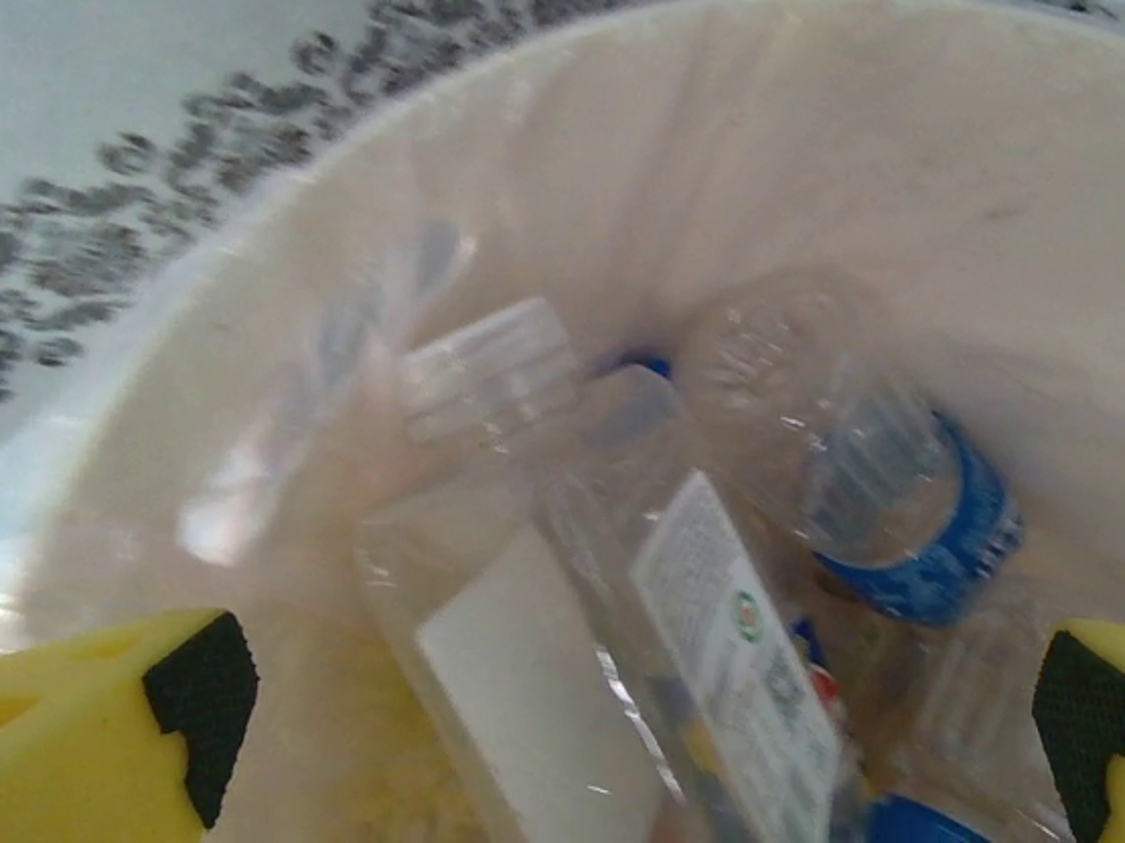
### If you convert top-origin pixel y to y-up coordinates using y' = height - y, which has the smaller y', the bottle near (813, 426) or the white printed label near (781, 767)?
(1) the bottle (2) the white printed label
(2) the white printed label

### To tow the bin near (1065, 203) closer to the centre of the photo, which side of it should the rope be tied to, right or left?
(1) left (2) right
(1) left

